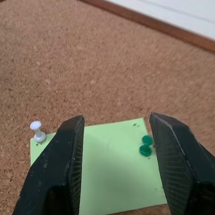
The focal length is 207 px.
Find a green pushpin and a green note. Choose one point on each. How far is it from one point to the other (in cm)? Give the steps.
Green pushpin: at (145, 145), depth ≈ 12.6 cm
Green note: at (110, 175), depth ≈ 11.9 cm
Gap across the image ≈ 2.7 cm
Depth gap = 12.6 - 11.9 = 0.7 cm
Straight-line distance = sqrt(gap across the image^2 + depth gap^2) = sqrt(2.7^2 + 0.7^2) = 2.8 cm
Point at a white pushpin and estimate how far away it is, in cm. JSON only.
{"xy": [38, 130], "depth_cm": 12.8}
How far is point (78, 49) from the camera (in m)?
0.194
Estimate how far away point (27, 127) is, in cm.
14.1
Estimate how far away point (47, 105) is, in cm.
15.2
